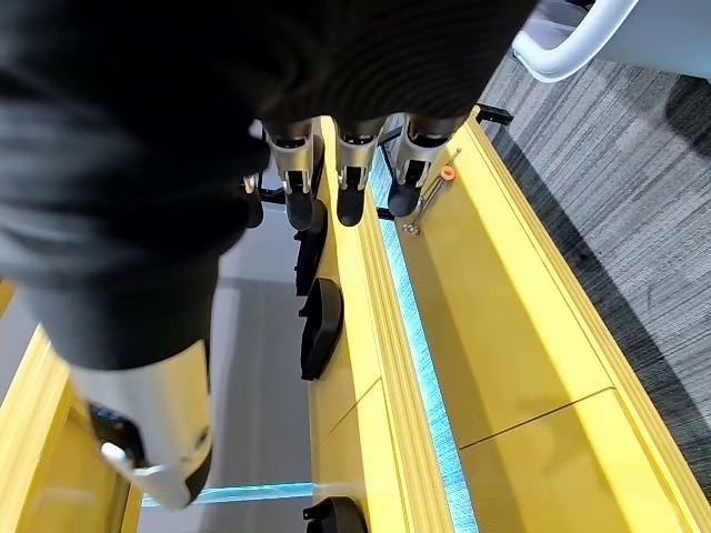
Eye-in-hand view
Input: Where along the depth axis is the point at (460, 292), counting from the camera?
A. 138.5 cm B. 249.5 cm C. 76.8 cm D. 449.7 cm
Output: C
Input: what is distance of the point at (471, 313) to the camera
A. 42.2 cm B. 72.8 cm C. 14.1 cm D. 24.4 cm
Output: B
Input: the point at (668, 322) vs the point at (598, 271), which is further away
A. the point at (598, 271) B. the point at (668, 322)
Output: A
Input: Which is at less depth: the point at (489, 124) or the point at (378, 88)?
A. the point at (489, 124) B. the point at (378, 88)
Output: B
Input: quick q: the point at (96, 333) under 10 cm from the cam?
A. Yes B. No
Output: A
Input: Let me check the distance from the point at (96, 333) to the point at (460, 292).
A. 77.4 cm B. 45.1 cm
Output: A
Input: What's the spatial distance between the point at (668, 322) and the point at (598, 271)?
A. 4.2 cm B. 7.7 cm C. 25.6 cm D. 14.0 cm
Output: D
